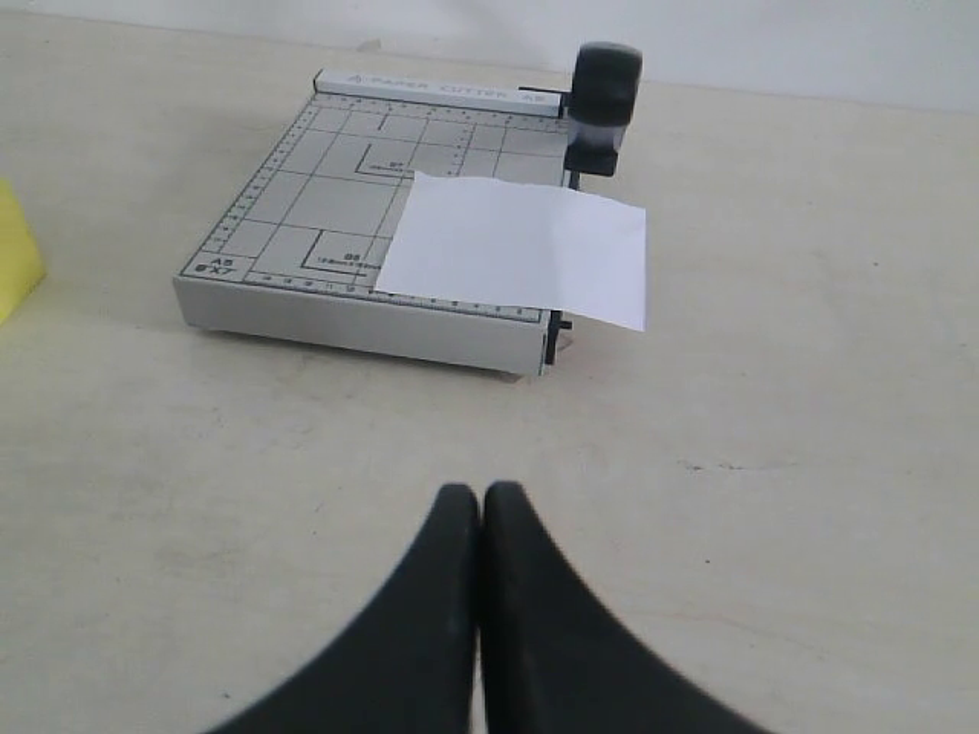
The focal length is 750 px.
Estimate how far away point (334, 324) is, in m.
0.360
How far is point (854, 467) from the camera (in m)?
0.334
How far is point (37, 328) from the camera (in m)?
0.384
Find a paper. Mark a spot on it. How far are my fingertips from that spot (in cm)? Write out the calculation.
Where the fingertips would meet: pixel (482, 540), depth ~ 12.1 cm
Paper: pixel (478, 240), depth ~ 38.4 cm
Forward = object depth - fingertip depth = 38.4 - 12.1 = 26.3 cm
Right of the fingertips ~ -0.2 cm
Down from the fingertips ~ -7.7 cm
Straight-line distance = sqrt(forward**2 + right**2 + down**2) = sqrt(26.3**2 + (-0.2)**2 + (-7.7)**2) = 27.4 cm
